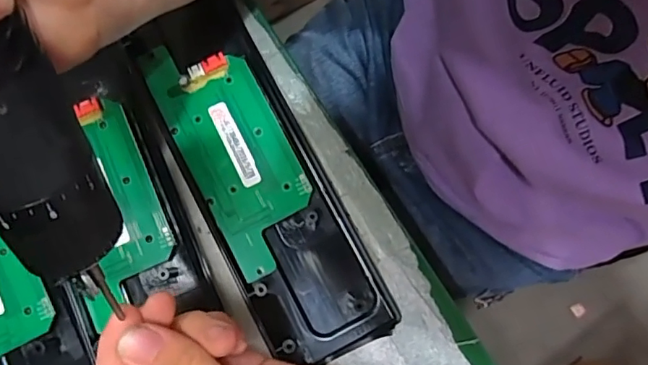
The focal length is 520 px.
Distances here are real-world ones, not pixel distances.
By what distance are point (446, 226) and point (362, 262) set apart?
0.179 meters

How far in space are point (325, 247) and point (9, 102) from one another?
191 mm

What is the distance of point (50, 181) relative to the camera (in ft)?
0.443

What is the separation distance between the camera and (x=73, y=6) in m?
0.138

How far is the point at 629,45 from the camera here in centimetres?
25.1

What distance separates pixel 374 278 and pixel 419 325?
35 millimetres

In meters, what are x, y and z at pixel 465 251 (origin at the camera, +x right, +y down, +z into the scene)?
(0.118, 0.058, 0.446)

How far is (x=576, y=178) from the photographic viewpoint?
0.305m

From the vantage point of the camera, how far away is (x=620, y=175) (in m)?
0.280

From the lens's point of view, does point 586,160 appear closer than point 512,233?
Yes

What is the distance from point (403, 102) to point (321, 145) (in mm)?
165

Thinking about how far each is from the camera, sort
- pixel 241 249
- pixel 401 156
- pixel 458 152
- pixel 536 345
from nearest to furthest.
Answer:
pixel 241 249 < pixel 458 152 < pixel 401 156 < pixel 536 345

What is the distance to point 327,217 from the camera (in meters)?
0.287

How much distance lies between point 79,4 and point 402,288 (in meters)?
0.212

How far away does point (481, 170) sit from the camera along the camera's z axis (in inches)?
15.38

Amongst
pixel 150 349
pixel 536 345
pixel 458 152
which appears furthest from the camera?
pixel 536 345

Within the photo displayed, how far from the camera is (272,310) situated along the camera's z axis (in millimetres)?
276

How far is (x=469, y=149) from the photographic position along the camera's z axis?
0.393m

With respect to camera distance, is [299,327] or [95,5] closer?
[95,5]

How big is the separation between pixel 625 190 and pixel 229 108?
0.702ft

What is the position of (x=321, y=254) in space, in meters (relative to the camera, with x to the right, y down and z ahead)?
(-0.002, 0.040, 0.285)

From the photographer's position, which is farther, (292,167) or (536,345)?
(536,345)

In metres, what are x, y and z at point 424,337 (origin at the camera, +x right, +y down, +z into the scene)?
(0.054, 0.083, 0.286)
